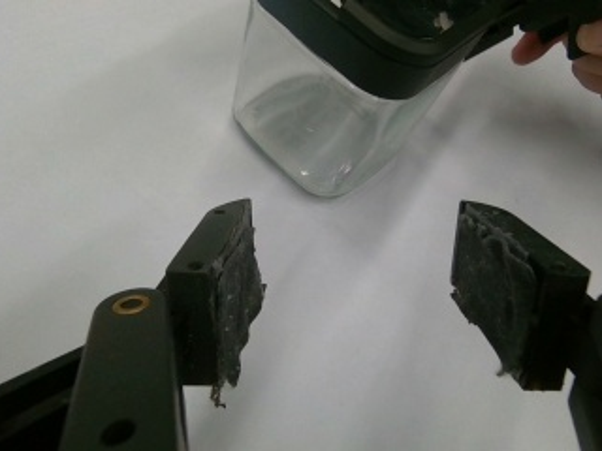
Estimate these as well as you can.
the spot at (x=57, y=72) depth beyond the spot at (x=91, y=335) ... 12.5 cm.
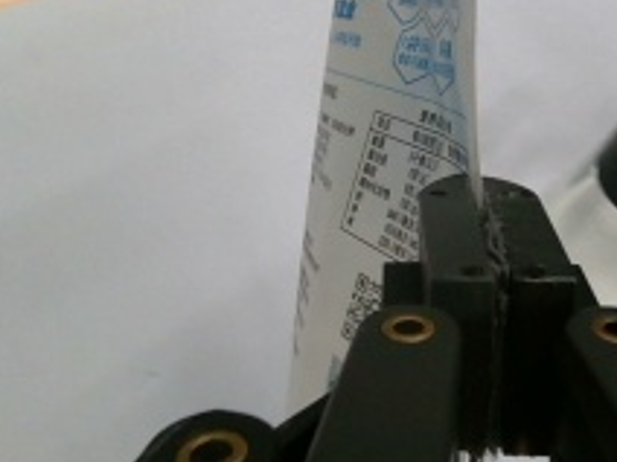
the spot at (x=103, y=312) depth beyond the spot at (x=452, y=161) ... 10.9 cm.
